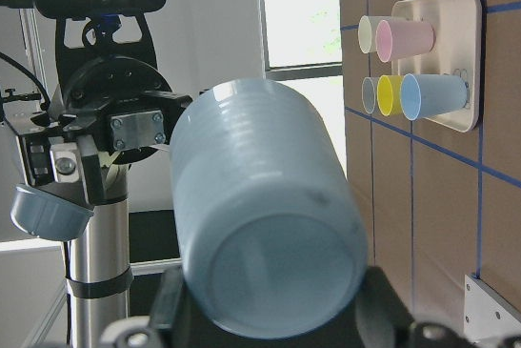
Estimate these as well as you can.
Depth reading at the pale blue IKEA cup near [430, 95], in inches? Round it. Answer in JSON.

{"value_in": 27}

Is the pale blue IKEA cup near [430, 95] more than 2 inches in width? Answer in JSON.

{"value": true}

